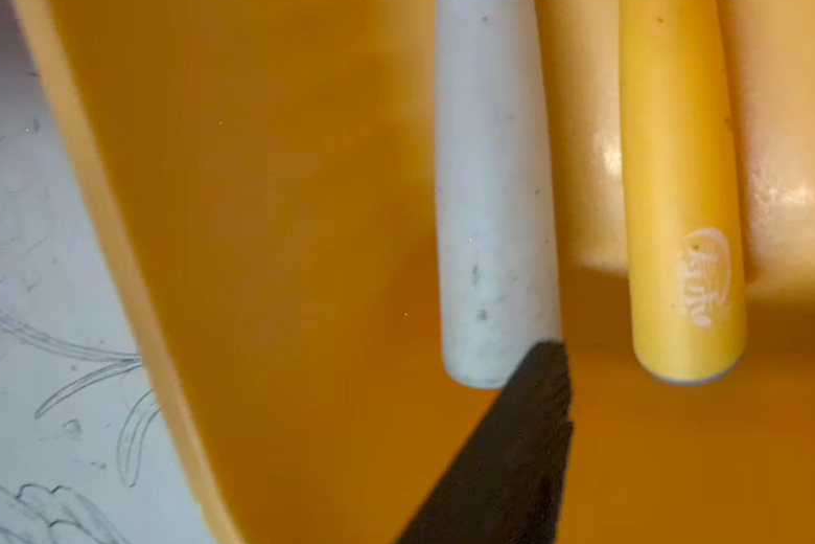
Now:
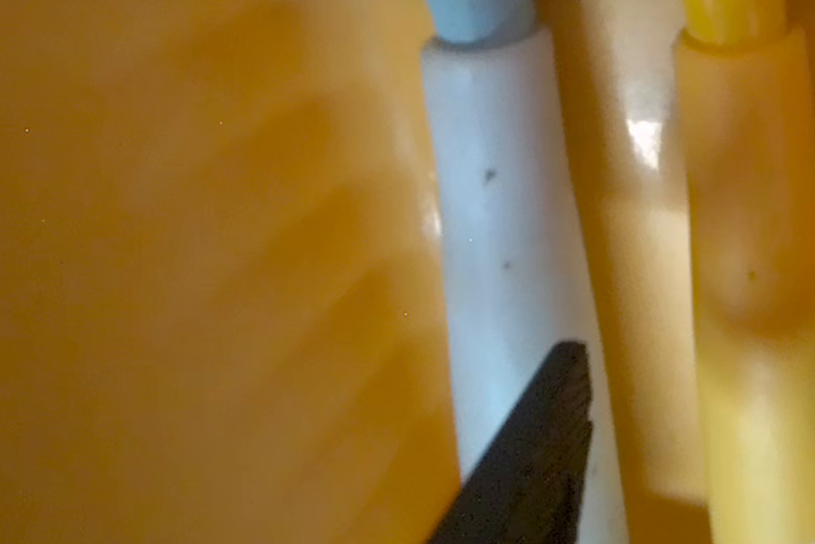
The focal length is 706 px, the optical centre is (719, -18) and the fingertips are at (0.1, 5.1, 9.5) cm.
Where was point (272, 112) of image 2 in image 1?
out of view
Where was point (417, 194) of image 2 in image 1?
[414, 2]
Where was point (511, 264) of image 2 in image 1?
[487, 18]
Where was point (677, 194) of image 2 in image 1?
out of view
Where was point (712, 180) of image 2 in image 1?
out of view
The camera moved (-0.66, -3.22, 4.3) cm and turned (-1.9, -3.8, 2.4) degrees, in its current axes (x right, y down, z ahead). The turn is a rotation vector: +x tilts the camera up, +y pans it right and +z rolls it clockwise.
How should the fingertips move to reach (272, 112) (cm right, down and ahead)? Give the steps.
Match in image 1: out of view, so can't triangulate
Estimated depth: about 10.3 cm
Right of the camera = (x - centre x) * depth / focal length = (272 - 719) * 10.3 / 706 = -6.5 cm
Down from the camera = (y - centre y) * depth / focal length = (112 - (-18)) * 10.3 / 706 = 1.9 cm
Offset = (right, down, depth) - fingertips = (-6.5, 1.9, 10.3) - (0.1, 5.1, 9.5) = (-6.6, -3.2, 0.8) cm
Between the fingers? no
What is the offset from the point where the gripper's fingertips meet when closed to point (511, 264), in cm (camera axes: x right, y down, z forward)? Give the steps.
Match in image 1: (487, 18)
Lens distortion: small
Corrected for the turn = (487, 18) rotated by (1.9, 3.8, -2.4) degrees = (539, 3)
Parallax in y = 3 - 264 = -261 px
Pixels from centre = 3 - (-18) = 21 px
Depth = (focal length * move down - pixels from centre * move ahead) / parallax = (706 * (-3.22) - 21 * 4.3) / (-261) = (-2273.32 - 90.3) / (-261) = -2363.62 / (-261) = 9.1 cm
Right of the camera: about -2.7 cm
Down from the camera: about 3.4 cm
Offset = (right, down, depth) - fingertips = (-2.7, 3.4, 9.1) - (0.1, 5.1, 9.5) = (-2.8, -1.7, -0.4) cm
Between the fingers? maybe
